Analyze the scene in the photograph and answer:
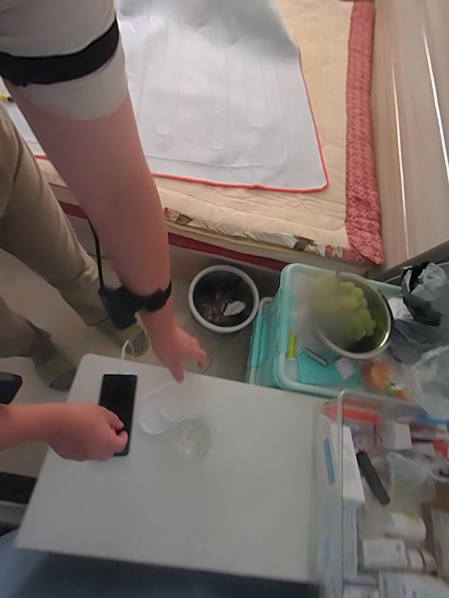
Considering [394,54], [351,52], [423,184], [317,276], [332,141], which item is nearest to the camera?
[317,276]

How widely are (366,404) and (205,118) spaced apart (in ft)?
3.63

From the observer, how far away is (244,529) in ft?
1.86

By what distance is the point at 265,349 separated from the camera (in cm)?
93.1

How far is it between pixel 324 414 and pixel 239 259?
533mm

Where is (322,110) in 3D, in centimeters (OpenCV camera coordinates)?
(41.7, -80.3, 121.4)

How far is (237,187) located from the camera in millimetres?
986

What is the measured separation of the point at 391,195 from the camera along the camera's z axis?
106.8cm

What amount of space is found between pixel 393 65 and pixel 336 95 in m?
0.32

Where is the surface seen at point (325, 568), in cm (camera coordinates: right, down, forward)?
(17.5, 46.5, 49.4)

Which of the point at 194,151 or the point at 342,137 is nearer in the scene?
the point at 194,151

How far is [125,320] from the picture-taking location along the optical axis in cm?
45.0

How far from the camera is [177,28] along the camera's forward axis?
120.1 centimetres

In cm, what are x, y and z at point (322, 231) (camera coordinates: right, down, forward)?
(31.8, -22.0, 92.5)

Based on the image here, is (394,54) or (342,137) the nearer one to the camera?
(342,137)

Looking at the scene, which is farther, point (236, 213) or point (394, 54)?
point (394, 54)

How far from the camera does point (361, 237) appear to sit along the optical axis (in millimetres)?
919

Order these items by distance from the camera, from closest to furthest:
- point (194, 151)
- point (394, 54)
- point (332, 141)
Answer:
point (194, 151), point (332, 141), point (394, 54)

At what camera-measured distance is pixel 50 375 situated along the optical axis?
35.89 inches

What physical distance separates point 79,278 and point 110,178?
49.1 cm

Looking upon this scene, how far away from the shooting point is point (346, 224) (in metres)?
0.96

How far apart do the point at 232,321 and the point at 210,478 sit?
0.55 metres

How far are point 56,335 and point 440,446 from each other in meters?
1.27
